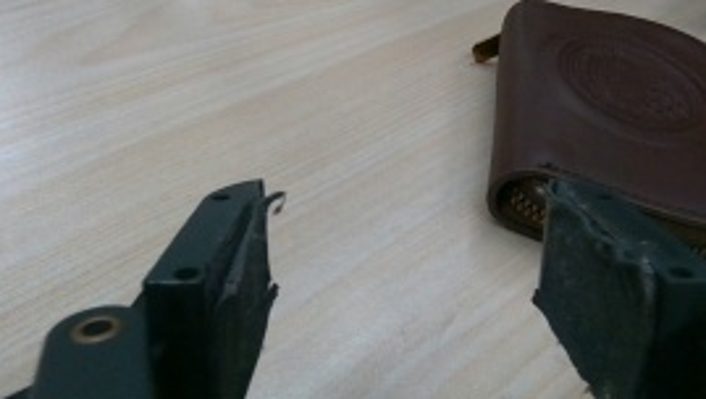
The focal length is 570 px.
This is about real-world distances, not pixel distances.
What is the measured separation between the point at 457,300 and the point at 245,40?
0.140m

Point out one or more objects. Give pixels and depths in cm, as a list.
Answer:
- pouch (631, 122): 17.2 cm

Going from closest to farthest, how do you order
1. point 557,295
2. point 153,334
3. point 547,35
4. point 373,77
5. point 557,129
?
1. point 153,334
2. point 557,295
3. point 557,129
4. point 547,35
5. point 373,77

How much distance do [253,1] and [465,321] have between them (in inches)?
6.93

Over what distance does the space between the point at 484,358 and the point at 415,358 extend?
18mm

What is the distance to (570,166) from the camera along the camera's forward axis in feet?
0.519

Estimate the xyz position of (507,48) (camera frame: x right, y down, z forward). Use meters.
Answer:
(0.057, -0.056, 0.207)

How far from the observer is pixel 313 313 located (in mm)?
148

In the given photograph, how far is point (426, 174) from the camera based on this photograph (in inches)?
7.38

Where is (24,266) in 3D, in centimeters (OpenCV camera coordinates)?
(-8.5, 1.7, 14.9)

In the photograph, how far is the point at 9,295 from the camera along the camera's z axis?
14.3 cm

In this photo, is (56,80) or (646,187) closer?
(646,187)

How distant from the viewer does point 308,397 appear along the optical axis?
0.435 feet

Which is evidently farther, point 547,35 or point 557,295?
point 547,35

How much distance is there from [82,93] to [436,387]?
0.504ft

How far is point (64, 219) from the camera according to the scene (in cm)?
16.1

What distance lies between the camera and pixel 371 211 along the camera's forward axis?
17.4 cm

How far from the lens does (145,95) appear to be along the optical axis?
0.661 feet
